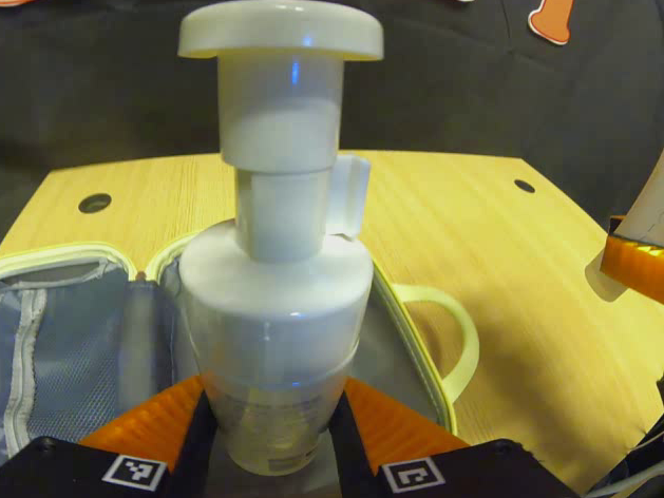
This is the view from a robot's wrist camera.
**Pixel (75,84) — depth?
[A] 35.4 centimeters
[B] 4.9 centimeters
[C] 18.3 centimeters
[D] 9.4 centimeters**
[A]

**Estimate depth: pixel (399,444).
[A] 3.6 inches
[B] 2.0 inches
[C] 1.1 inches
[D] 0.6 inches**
[A]

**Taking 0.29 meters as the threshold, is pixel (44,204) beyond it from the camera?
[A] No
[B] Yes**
[B]

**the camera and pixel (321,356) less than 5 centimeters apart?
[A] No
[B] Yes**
[A]

